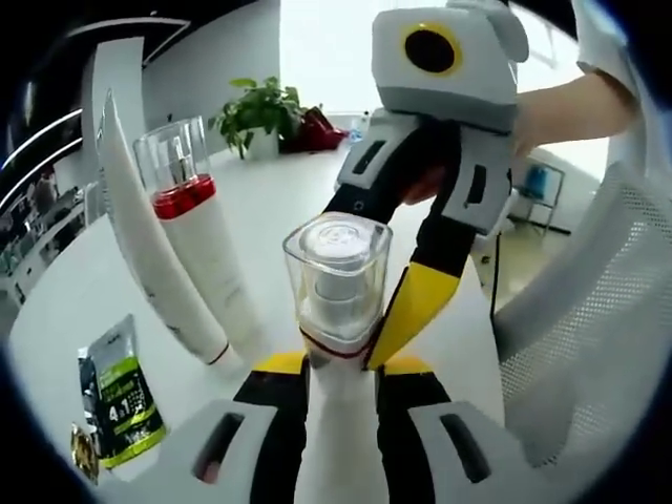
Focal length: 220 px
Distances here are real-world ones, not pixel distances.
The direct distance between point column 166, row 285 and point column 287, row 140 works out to 88.7 cm.
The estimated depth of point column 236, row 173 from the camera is 61.3 cm.
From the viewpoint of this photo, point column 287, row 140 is 81.7 cm away.
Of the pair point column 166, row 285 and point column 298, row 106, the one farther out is point column 298, row 106.
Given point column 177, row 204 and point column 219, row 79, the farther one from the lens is point column 219, row 79.
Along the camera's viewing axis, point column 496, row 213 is 7.5 cm out.
